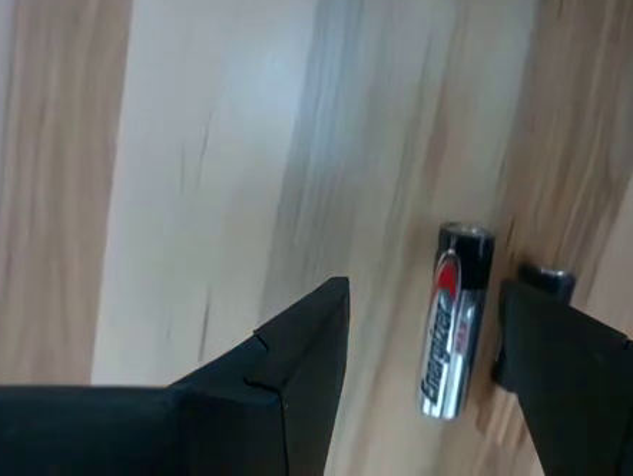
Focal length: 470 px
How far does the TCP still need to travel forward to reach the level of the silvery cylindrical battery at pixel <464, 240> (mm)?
9 millimeters
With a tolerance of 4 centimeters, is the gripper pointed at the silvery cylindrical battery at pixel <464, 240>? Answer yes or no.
yes
